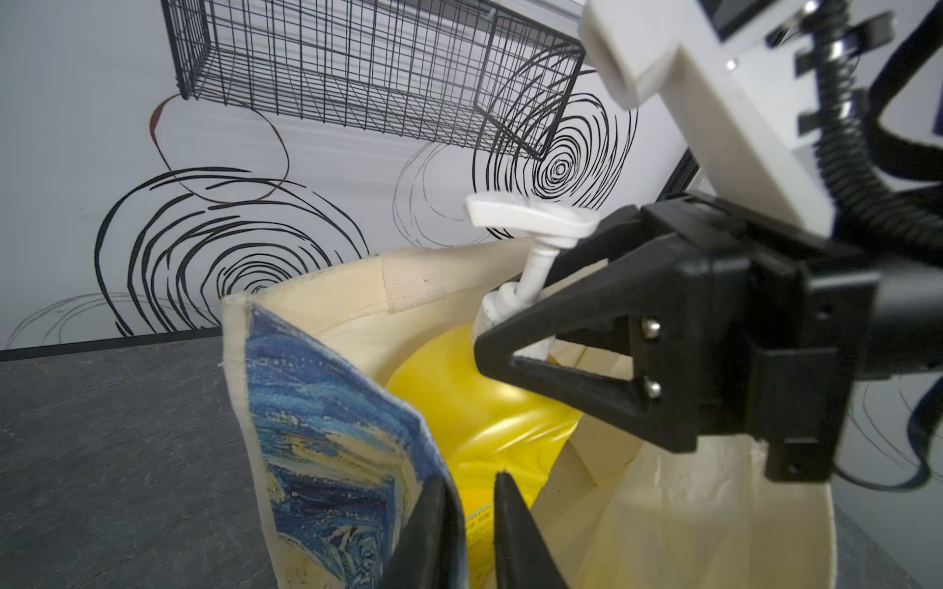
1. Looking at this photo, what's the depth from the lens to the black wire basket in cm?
40.2 centimeters
